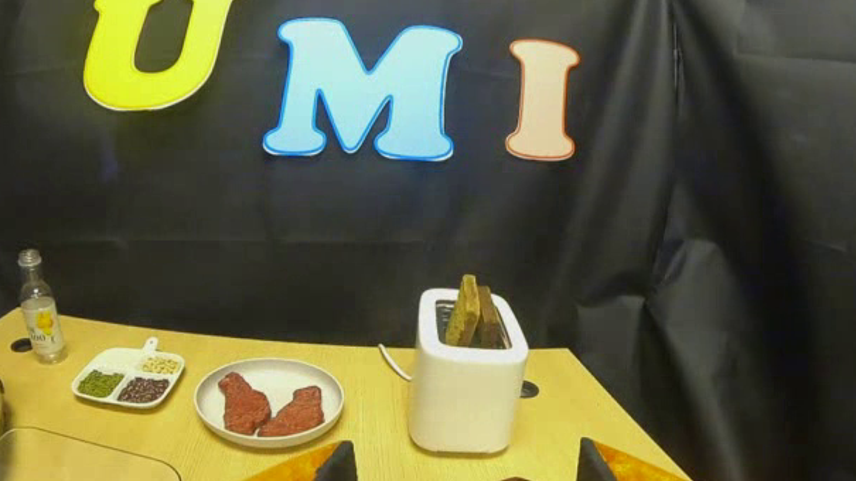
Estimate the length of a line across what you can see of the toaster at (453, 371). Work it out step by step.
Actual size ≈ 11.8 cm
Edge pixels: (414, 368), (522, 377)
Size in pixels = sqrt((522 - 414)^2 + (377 - 368)^2) = 108 px
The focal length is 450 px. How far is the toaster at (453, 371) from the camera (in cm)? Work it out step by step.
Distance from the camera = focal length * actual size / size in pixels = 450 * 11.8 / 108 = 49.2 cm
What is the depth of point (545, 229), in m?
0.996
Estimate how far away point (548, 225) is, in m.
0.995
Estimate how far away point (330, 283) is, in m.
0.865
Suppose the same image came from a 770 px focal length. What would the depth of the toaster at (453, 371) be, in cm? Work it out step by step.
Distance from the camera = focal length * actual size / size in pixels = 770 * 11.8 / 108 = 84.1 cm
